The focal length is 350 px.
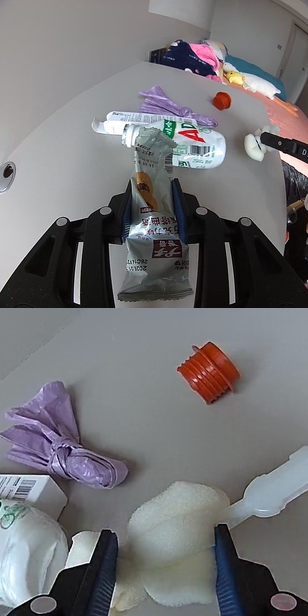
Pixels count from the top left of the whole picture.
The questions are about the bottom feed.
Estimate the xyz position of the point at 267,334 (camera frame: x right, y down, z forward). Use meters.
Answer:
(0.103, -0.117, 0.291)

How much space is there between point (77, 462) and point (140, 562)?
121mm

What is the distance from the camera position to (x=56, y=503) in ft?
0.74

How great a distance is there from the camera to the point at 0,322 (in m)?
0.41

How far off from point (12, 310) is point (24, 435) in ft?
0.81

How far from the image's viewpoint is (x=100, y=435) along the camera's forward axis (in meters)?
0.28

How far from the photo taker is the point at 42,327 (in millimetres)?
463

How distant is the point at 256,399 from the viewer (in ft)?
0.79

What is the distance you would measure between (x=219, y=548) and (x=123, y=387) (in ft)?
0.75

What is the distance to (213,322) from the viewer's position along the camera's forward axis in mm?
339

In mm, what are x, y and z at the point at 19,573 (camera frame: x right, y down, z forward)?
(-69, 57, 162)

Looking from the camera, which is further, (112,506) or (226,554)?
(112,506)

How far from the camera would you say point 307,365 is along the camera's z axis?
245mm

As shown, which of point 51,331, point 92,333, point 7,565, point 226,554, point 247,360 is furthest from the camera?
point 51,331

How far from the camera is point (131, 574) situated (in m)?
0.12

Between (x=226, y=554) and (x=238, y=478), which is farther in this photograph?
(x=238, y=478)

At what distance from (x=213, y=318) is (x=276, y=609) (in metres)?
0.33

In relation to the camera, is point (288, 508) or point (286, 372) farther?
point (286, 372)

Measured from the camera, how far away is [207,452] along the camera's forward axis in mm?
223

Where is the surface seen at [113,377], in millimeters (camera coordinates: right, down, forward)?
(-39, -82, 330)

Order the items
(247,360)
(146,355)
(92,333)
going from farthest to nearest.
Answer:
(92,333) > (146,355) > (247,360)

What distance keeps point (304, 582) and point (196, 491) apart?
7.6 cm

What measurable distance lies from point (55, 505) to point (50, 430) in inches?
2.74
